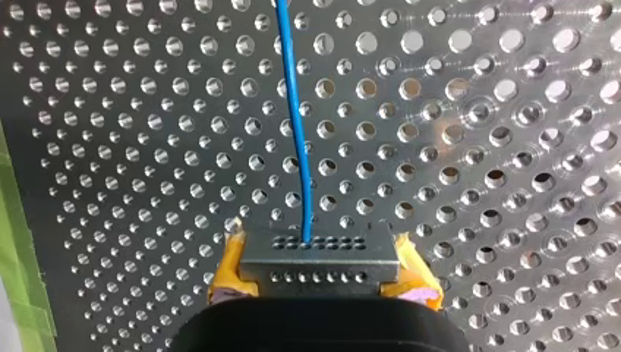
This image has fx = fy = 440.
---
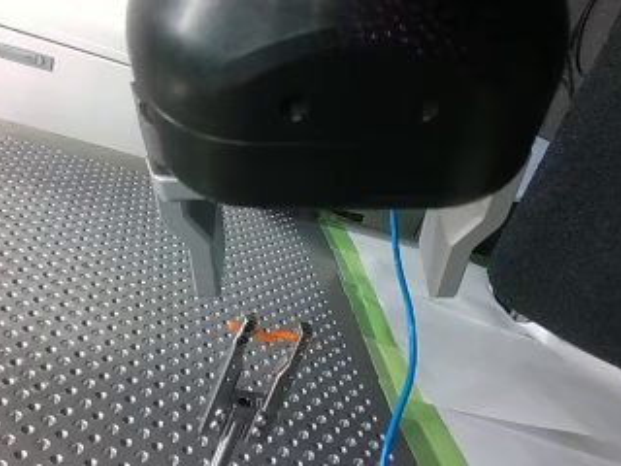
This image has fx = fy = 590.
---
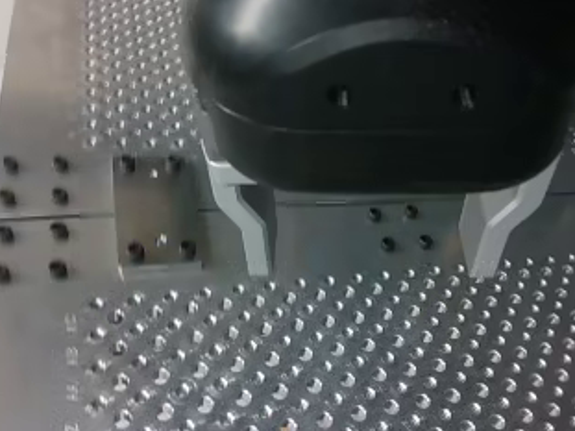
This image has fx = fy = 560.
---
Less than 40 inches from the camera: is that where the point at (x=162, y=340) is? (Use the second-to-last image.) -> Yep
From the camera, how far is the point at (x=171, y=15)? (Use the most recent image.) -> The camera is 22.2 inches from the point at (x=171, y=15).
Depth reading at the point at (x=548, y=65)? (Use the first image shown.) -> About 7.1 inches from the camera.
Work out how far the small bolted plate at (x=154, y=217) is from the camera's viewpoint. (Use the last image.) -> The camera is 14.7 inches from the small bolted plate at (x=154, y=217).
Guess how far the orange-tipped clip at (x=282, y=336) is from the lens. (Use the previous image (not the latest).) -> About 9.6 inches from the camera.
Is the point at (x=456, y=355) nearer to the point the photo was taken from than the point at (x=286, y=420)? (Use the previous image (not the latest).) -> Nope
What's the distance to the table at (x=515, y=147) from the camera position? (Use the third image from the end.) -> 7.8 inches.
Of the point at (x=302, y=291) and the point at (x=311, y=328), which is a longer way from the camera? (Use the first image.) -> That would be the point at (x=302, y=291).
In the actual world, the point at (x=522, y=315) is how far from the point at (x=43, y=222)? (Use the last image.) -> Around 12.4 inches.
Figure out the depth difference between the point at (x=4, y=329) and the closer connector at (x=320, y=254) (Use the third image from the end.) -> 10.3 inches farther.
